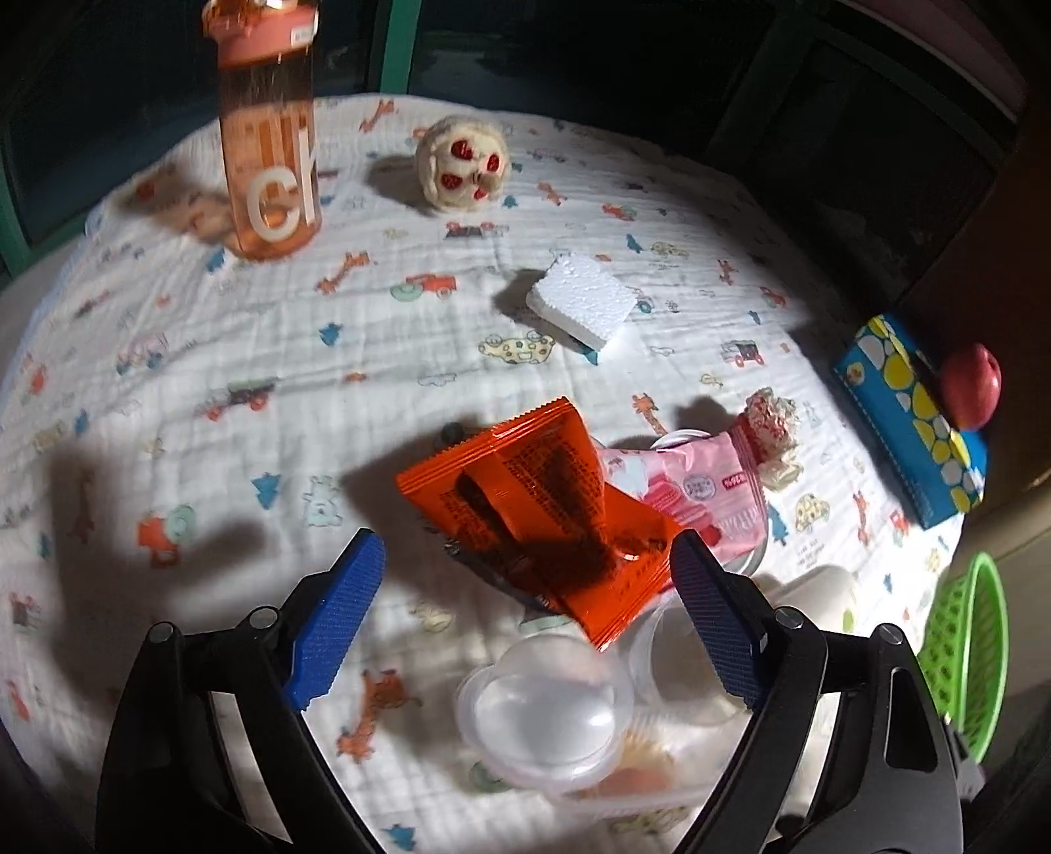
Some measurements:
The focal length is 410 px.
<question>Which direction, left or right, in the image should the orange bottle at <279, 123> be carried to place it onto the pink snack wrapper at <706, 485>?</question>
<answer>Right</answer>
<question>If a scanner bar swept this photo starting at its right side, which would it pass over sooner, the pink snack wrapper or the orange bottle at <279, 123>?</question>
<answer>The pink snack wrapper</answer>
